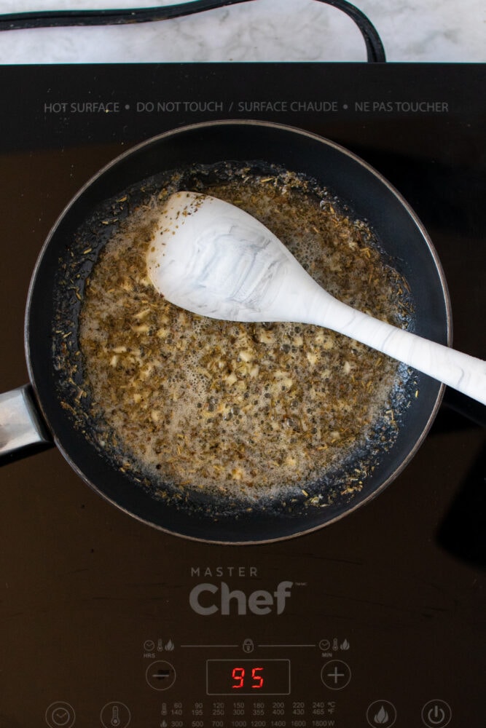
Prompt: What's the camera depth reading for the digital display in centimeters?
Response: Roughly 45.5 centimeters

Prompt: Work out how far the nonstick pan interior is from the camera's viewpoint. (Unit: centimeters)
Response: Roughly 46.4 centimeters

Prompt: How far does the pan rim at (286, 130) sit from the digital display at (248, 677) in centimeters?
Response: Roughly 27.1 centimeters

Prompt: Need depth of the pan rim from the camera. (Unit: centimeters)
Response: Roughly 44.0 centimeters

